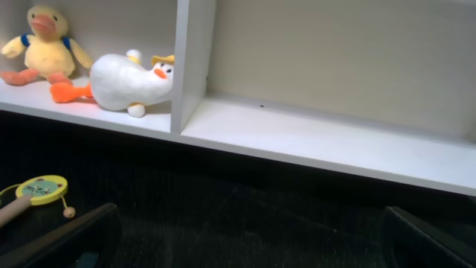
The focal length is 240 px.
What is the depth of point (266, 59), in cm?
45.7
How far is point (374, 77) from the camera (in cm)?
46.6
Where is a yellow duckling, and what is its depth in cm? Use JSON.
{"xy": [37, 41], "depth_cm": 37.3}
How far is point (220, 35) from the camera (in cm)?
43.9
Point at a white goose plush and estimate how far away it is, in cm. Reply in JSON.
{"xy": [131, 82], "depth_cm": 31.2}
